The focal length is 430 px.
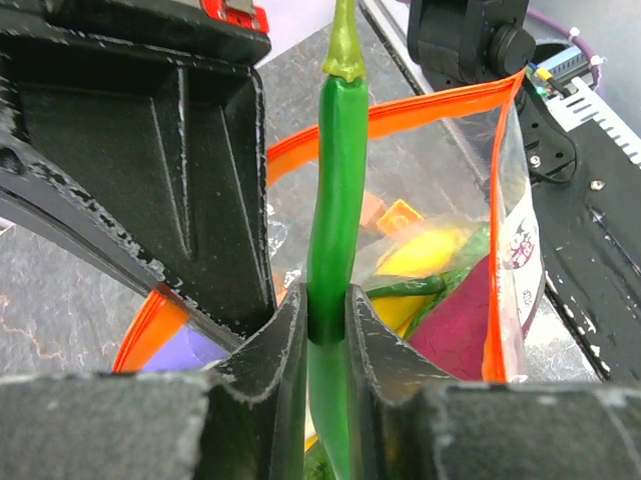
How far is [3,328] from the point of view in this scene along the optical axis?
0.616m

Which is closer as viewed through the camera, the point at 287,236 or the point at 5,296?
the point at 287,236

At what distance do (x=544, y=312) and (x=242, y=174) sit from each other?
303 millimetres

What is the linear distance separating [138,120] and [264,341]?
0.063 meters

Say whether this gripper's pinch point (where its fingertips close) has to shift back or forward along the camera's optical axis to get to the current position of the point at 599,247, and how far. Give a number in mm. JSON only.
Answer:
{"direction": "forward", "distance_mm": 189}

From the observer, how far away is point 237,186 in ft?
0.411

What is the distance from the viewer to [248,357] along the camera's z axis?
8.6 centimetres

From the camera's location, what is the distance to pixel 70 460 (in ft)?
0.100

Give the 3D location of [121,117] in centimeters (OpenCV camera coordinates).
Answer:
(-4.8, -3.0, 10.6)

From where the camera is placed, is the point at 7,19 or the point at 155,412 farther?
the point at 7,19

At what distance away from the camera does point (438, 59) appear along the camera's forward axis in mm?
338

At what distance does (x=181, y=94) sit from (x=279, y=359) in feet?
0.226

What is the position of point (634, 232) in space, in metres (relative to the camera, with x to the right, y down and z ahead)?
(0.248, -0.006, 0.331)

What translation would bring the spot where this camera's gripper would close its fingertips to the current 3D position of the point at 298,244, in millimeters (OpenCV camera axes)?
(-25, -14, 314)

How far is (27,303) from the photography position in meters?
0.616

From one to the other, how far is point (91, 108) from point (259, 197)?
1.82 inches

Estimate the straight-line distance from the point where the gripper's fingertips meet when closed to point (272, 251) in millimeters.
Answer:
330

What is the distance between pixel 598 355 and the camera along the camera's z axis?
31.1 centimetres

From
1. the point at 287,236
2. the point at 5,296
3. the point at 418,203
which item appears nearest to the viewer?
the point at 418,203

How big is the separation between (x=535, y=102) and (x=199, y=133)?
381 millimetres

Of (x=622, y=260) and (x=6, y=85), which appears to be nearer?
(x=6, y=85)

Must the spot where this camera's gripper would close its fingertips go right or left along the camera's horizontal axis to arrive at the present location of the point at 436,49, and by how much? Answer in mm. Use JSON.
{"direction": "right", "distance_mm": 88}

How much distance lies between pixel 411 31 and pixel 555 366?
0.285m

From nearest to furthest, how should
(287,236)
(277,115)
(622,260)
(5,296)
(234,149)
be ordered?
(234,149) → (622,260) → (287,236) → (277,115) → (5,296)

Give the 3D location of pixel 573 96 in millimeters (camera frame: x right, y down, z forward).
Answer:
(241, -137, 401)

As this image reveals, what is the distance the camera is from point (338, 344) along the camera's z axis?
0.137m

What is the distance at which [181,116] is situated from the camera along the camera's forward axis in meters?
0.109
